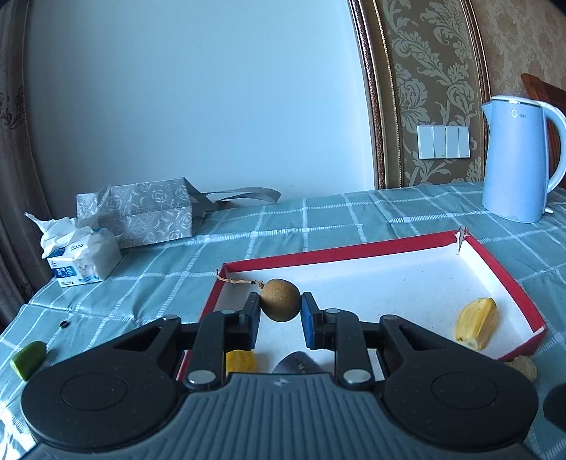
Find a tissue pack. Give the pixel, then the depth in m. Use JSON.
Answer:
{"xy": [81, 262], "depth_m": 0.370}

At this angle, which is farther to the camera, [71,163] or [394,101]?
[71,163]

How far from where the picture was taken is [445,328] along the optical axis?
0.206 m

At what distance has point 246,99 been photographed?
2.125 ft

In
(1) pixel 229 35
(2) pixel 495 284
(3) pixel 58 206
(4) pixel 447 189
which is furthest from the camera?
(3) pixel 58 206

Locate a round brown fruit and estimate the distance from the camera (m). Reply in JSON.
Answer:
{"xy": [279, 295], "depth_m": 0.138}

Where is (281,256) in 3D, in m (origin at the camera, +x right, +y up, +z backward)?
(0.001, -0.025, -0.321)

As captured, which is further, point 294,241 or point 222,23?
point 222,23

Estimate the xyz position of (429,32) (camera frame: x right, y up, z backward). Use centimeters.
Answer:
(40.1, 54.6, -46.2)

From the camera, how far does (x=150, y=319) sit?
11.65 inches

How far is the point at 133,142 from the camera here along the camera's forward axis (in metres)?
0.711

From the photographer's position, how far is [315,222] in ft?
1.576

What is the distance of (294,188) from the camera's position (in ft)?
2.426

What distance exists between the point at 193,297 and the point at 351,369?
0.979ft

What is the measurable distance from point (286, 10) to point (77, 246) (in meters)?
0.749

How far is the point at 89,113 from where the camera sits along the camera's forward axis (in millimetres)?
665

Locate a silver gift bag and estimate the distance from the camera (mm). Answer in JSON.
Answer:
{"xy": [142, 212], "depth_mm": 487}

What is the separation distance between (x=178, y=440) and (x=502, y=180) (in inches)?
22.16

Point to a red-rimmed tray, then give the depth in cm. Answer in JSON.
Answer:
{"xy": [339, 252], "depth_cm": 31.3}

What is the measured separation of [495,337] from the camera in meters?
0.174

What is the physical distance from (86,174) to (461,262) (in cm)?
108.5
